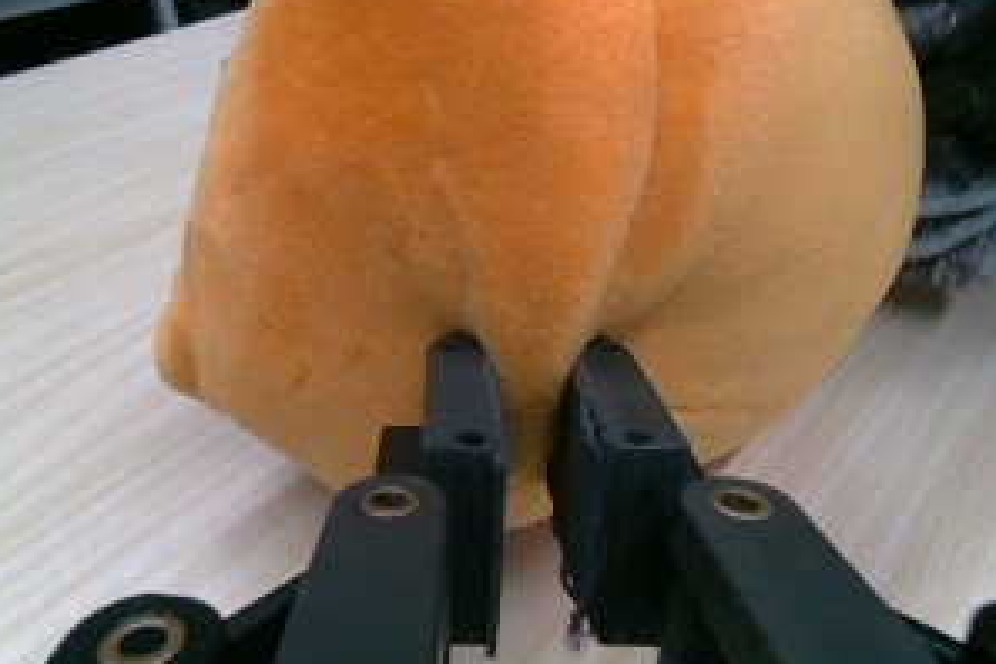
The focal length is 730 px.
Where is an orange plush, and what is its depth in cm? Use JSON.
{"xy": [555, 145], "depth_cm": 10.0}
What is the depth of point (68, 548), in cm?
15.5
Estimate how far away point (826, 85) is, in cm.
10.7
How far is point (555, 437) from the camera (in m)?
0.097
